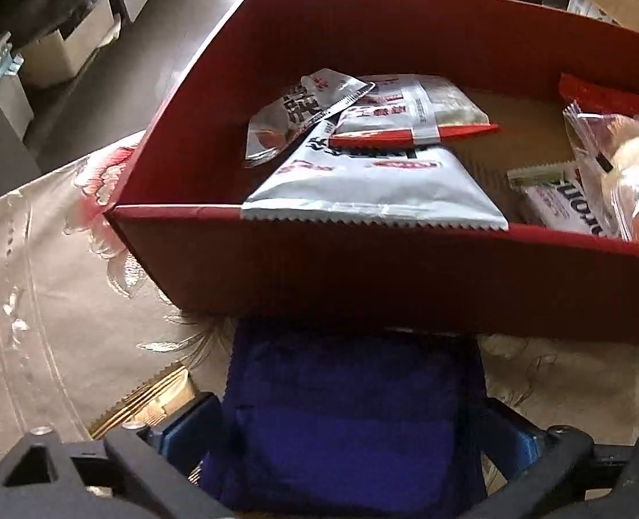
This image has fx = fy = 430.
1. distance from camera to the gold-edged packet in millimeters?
157
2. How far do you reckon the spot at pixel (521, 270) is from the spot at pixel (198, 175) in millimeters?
132
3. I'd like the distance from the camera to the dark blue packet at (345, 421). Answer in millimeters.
138
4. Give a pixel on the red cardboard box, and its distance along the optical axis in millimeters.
(461, 277), 126 mm
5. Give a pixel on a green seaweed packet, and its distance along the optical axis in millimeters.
not found
